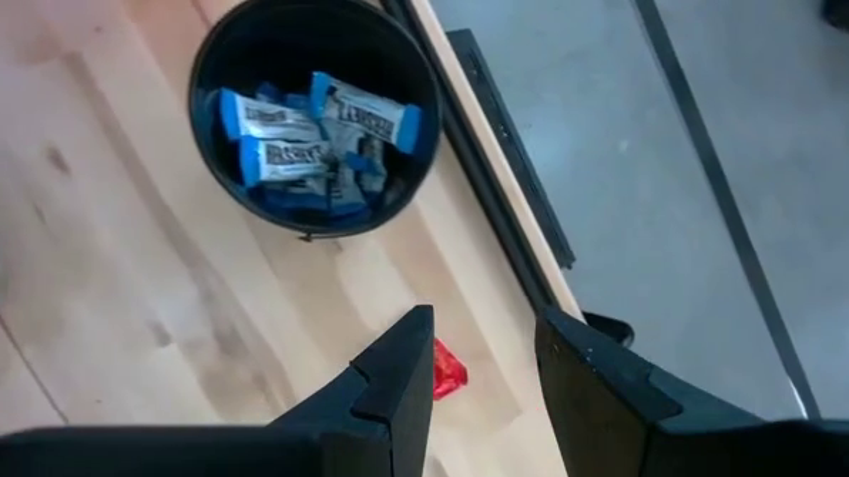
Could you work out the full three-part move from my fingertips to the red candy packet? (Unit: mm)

left: 14 millimetres, down: 182 millimetres, forward: 242 millimetres

